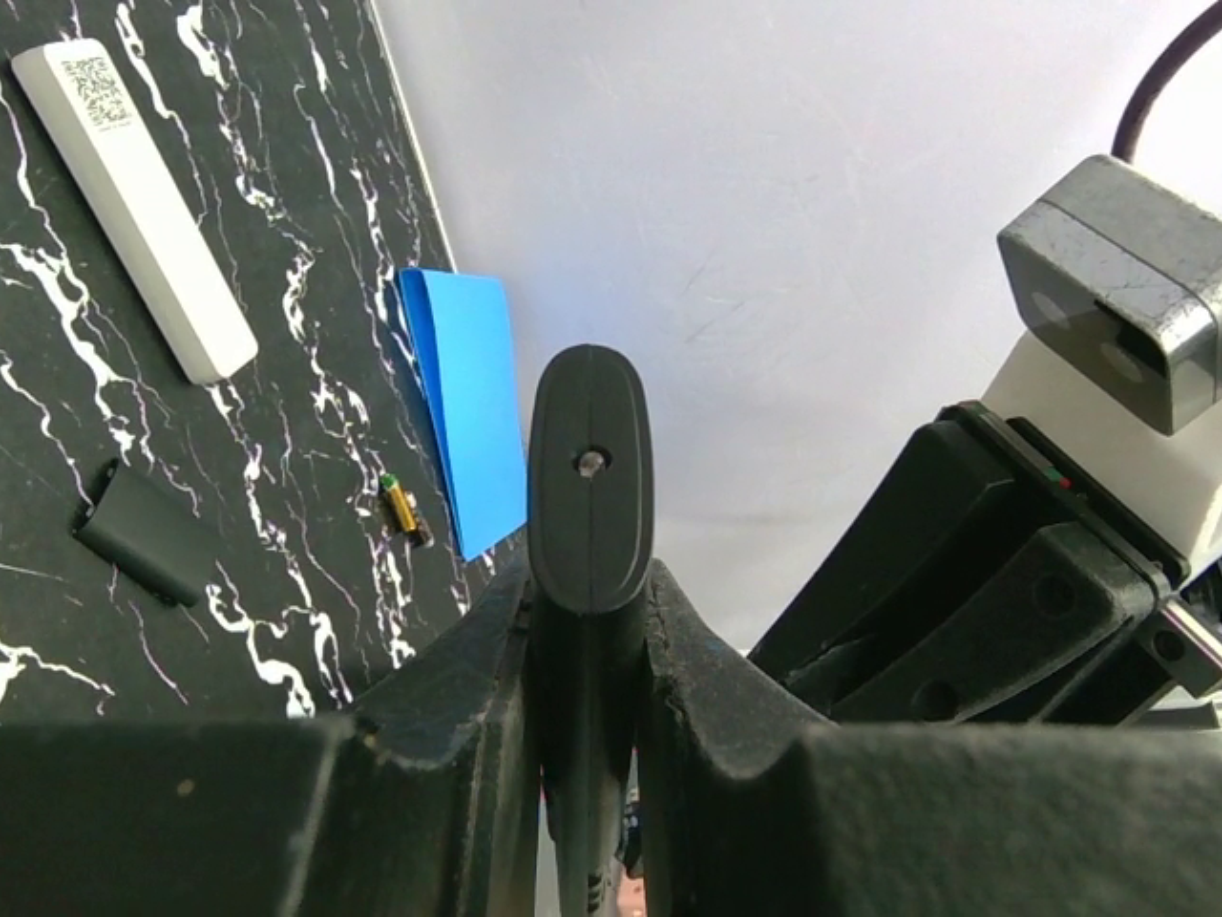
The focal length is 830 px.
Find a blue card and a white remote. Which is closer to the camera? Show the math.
Blue card: pixel (464, 432), depth ≈ 66.6 cm
White remote: pixel (132, 203), depth ≈ 35.2 cm
Comparison: 35.2 < 66.6
Answer: white remote
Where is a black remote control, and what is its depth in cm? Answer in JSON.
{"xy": [151, 537], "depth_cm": 35.4}
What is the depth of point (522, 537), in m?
0.777
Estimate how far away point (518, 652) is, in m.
0.098
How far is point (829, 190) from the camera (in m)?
0.689
